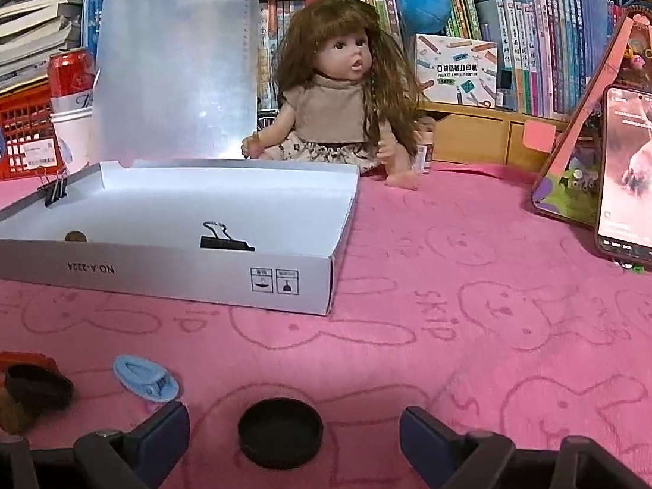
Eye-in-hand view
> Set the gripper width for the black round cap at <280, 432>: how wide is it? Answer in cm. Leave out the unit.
3.4
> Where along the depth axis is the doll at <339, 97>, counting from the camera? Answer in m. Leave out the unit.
0.481
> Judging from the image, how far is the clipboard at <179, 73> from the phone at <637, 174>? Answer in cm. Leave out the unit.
54.7
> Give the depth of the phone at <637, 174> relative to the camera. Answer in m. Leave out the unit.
0.306
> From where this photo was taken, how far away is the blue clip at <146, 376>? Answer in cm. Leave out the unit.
19.0
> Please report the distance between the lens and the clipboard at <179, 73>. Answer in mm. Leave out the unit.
519
